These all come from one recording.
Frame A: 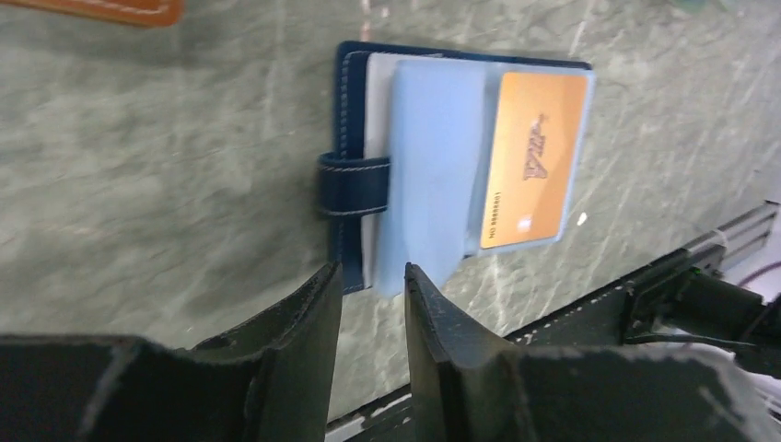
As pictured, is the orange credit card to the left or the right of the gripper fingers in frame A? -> Right
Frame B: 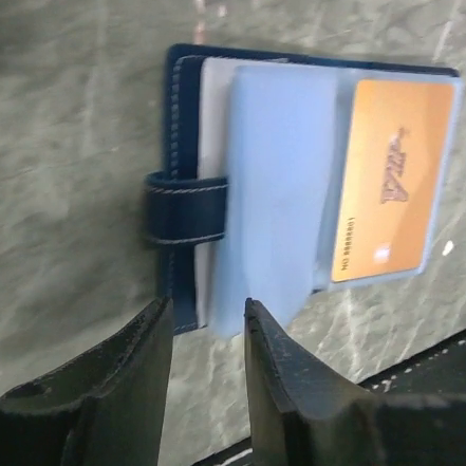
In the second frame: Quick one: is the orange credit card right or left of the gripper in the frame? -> Right
